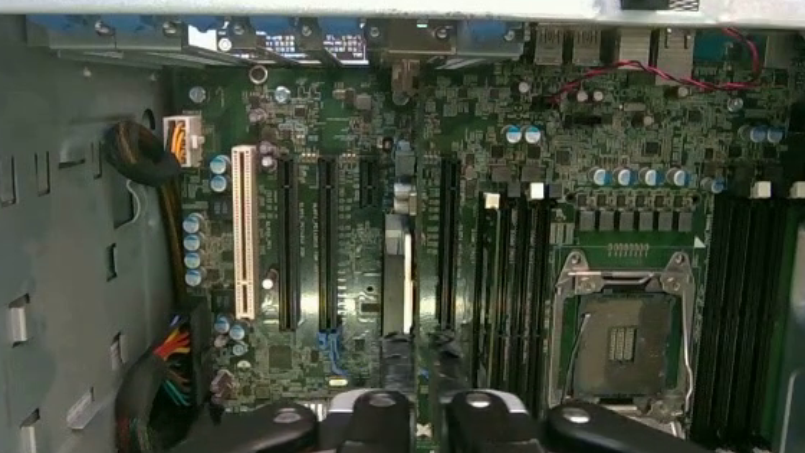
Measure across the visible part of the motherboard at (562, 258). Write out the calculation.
True size ~ 30.0 cm
Edges: (211, 299), (782, 233)
Size in pixels = sqrt((782 - 211)**2 + (299 - 233)**2) = 575 px
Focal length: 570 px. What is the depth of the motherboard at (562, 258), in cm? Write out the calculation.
Distance from the camera = focal length * true size / size in pixels = 570 * 30.0 / 575 = 29.7 cm
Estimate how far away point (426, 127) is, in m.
0.284
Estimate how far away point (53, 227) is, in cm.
18.9
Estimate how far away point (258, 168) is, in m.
0.284
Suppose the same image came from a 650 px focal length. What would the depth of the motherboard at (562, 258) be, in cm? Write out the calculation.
Distance from the camera = focal length * true size / size in pixels = 650 * 30.0 / 575 = 33.9 cm
